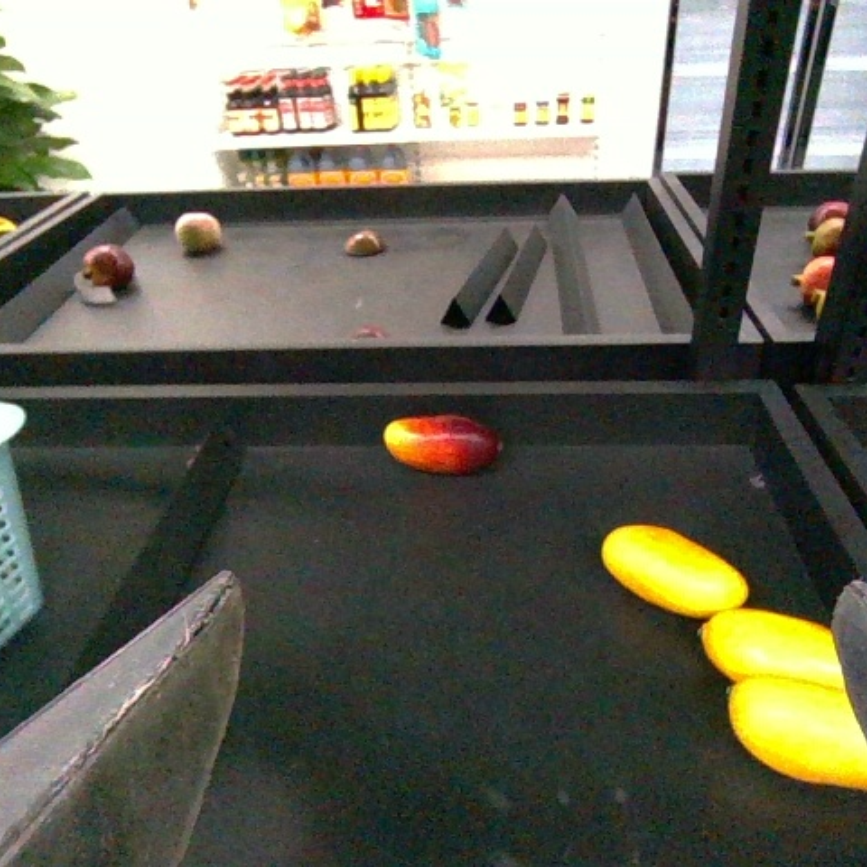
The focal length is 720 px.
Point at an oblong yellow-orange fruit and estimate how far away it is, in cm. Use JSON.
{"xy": [669, 569], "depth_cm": 60.3}
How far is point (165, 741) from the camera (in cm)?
7.7
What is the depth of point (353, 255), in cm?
139.7
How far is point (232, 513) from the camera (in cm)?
76.2
